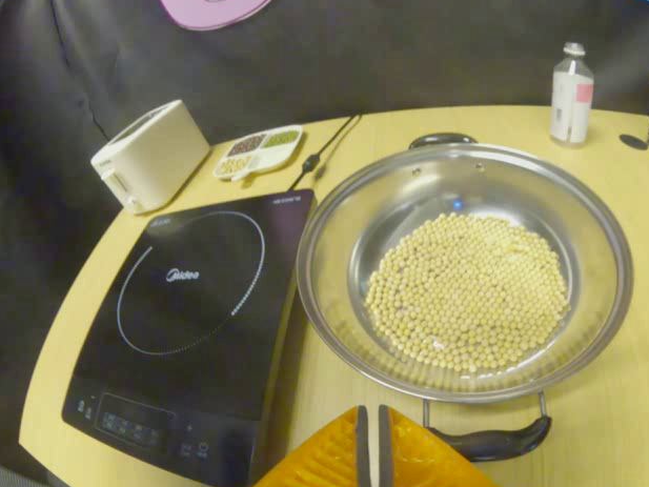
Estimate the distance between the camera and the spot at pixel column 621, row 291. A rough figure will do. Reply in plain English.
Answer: Depth: 0.18 m.
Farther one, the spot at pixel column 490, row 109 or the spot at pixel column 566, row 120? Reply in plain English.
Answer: Probably the spot at pixel column 490, row 109.
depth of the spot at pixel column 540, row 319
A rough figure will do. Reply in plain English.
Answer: It's roughly 0.24 m from the lens.
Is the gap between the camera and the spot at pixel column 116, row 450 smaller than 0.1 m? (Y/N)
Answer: N
